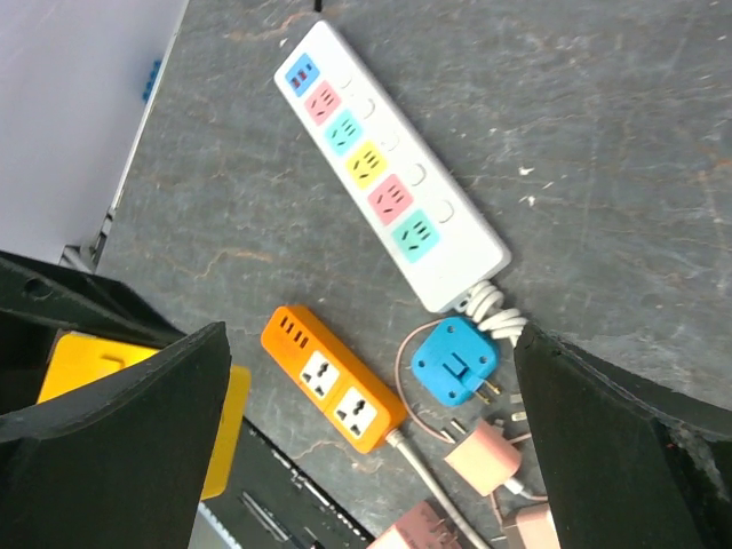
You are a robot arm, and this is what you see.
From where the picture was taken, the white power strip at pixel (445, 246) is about 400 mm away.
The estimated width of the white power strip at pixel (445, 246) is 79 mm.
